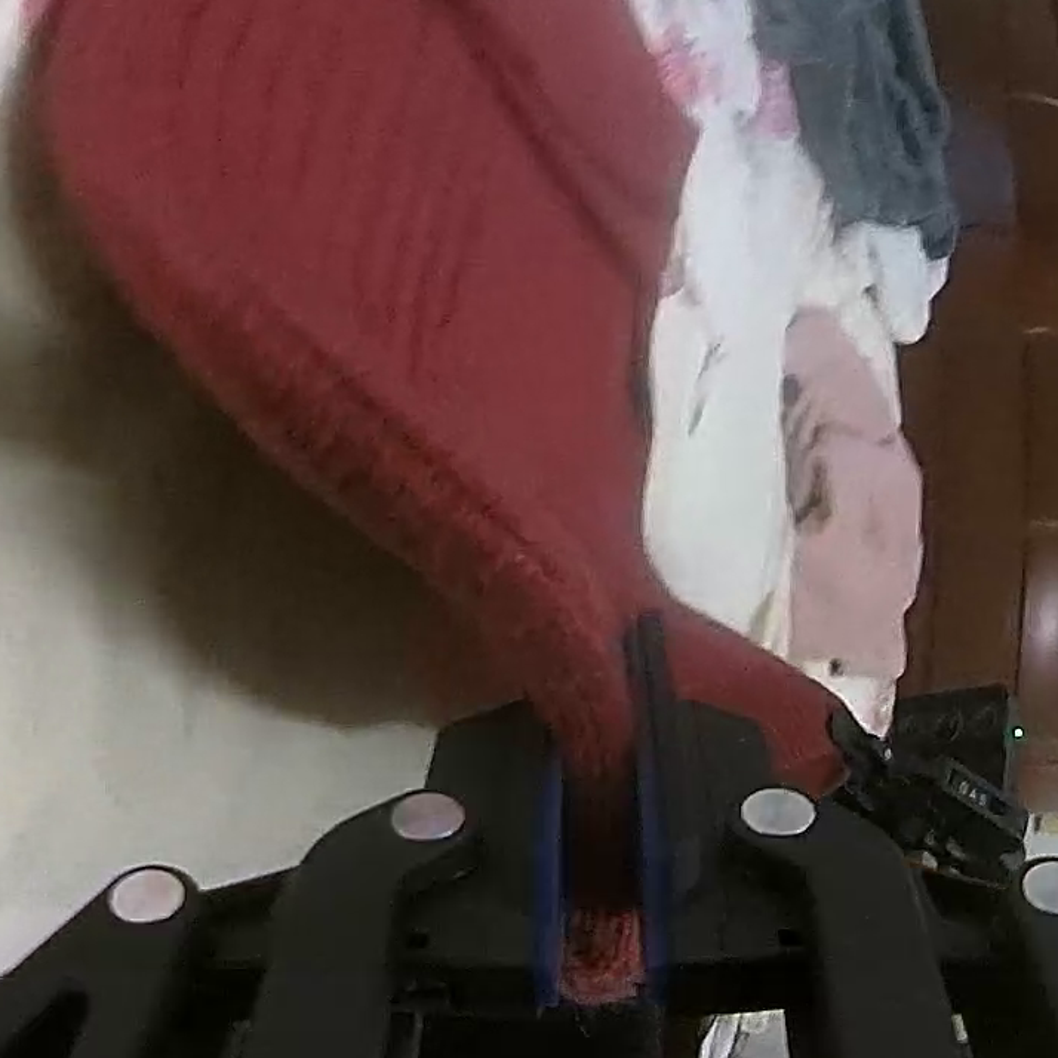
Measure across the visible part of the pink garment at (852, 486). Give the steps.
Real size ≈ 42.0 cm
Edge pixels: (849, 342), (858, 675)
Size in the image = √((858 − 849)² + (675 − 342)²) = 333 px
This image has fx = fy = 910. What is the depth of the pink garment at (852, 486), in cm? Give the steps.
Depth = focal length × real size ÷ size in the image = 910 × 42.0 ÷ 333 = 114.8 cm
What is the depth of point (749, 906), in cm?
7.0
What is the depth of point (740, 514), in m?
0.878
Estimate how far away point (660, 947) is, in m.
0.066
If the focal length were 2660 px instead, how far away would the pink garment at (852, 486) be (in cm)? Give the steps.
Depth = focal length × real size ÷ size in the image = 2660 × 42.0 ÷ 333 = 335.5 cm
